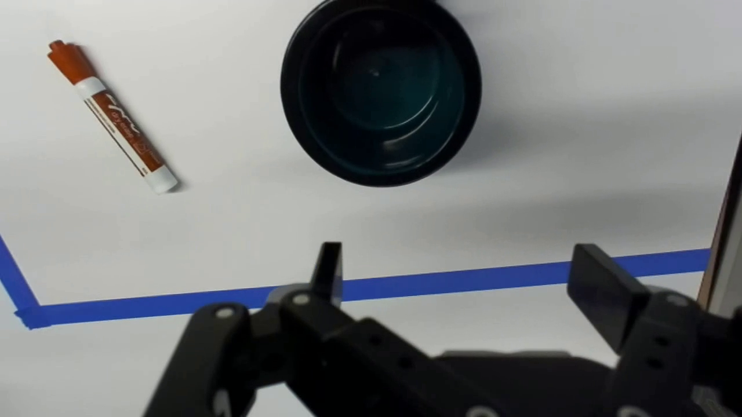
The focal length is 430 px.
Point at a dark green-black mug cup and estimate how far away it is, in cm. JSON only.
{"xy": [382, 76], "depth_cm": 28.9}
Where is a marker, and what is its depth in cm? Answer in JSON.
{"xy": [65, 55], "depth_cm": 28.6}
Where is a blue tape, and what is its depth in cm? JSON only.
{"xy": [686, 261], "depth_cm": 36.8}
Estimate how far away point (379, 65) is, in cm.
28.6
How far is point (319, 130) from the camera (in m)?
0.244
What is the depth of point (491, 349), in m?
0.414
